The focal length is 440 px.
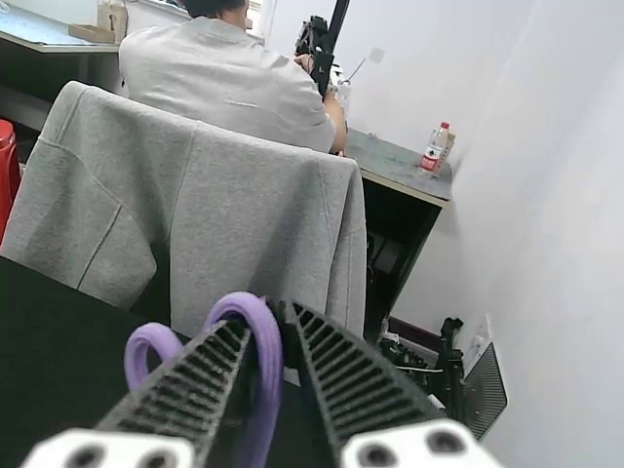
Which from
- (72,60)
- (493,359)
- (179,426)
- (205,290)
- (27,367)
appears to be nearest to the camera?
(179,426)

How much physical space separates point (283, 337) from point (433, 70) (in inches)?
75.00

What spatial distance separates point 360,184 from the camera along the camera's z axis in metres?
0.74

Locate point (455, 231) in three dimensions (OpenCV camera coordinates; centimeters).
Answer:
(61.3, 0.8, 180.1)

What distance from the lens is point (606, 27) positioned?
131.4 centimetres

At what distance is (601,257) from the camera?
1.02 m

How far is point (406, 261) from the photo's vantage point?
1980 mm

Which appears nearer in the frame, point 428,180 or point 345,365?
point 345,365

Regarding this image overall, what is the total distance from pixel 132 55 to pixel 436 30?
1.36 metres

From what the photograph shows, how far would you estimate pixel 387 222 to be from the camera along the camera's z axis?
6.415 feet

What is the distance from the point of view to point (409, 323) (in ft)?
6.67

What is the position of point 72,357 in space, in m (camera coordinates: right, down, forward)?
(-0.264, 0.145, 0.502)

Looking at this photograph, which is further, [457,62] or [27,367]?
[457,62]

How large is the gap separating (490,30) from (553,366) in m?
1.28

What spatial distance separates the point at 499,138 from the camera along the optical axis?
175.8 cm

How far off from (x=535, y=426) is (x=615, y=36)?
1106 mm

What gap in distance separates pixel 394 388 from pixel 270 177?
585mm

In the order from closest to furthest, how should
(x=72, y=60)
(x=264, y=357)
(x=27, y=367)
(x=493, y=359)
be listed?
(x=264, y=357) < (x=27, y=367) < (x=493, y=359) < (x=72, y=60)

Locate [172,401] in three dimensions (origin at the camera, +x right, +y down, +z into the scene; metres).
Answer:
(-0.027, 0.035, 0.090)

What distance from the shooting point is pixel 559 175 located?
53.23 inches

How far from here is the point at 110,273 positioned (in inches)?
27.80

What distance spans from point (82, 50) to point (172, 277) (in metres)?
1.72

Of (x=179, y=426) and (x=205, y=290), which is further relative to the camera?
(x=205, y=290)
